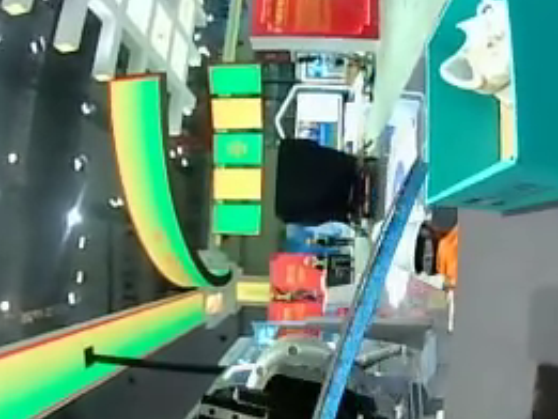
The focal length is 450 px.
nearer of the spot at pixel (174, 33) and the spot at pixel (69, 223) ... the spot at pixel (69, 223)
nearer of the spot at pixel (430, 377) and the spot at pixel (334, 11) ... the spot at pixel (430, 377)
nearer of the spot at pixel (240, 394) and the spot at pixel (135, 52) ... the spot at pixel (240, 394)
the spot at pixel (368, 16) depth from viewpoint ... 7.59 meters
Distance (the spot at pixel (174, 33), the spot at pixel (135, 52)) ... 0.98 meters
